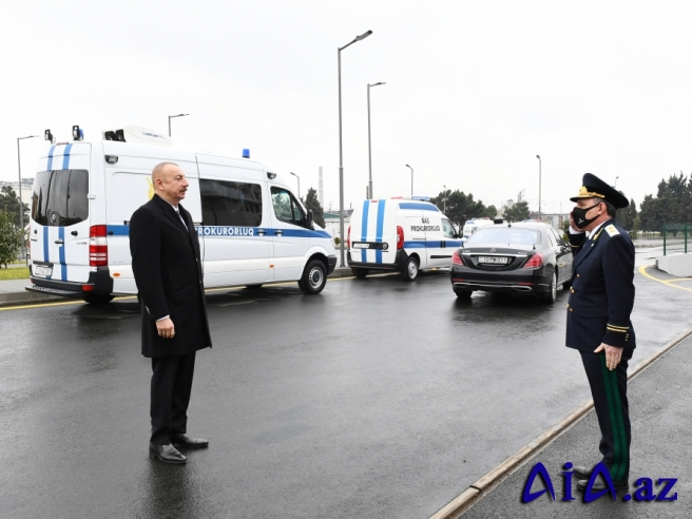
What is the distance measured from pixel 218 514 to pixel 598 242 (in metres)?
2.53

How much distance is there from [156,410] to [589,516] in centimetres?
260

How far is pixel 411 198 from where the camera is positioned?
18375 mm

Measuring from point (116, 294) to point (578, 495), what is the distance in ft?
26.6

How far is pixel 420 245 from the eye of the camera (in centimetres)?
1741

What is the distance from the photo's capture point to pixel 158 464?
3918 mm

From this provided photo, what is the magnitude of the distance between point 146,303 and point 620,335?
278 cm

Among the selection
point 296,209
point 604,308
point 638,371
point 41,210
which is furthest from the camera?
point 296,209

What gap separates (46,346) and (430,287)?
31.1ft

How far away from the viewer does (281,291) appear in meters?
13.9

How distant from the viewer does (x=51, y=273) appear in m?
9.98

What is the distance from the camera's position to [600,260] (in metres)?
3.49

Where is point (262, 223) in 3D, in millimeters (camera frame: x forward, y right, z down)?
(12070, -1606, -698)

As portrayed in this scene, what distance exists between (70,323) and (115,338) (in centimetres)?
148

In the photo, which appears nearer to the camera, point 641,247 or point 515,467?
point 515,467

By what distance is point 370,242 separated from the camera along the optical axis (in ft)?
55.7

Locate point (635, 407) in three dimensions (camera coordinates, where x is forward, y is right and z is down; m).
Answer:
(5.08, 2.34, 1.20)

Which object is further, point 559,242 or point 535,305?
point 559,242

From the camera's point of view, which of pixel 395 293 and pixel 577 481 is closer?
pixel 577 481

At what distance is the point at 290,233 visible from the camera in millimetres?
12695

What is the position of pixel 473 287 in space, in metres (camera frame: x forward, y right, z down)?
(11.74, 2.37, 0.52)

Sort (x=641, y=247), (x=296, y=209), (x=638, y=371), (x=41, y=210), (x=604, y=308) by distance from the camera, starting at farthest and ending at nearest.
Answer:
(x=641, y=247) → (x=296, y=209) → (x=41, y=210) → (x=638, y=371) → (x=604, y=308)

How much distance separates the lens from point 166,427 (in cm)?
401
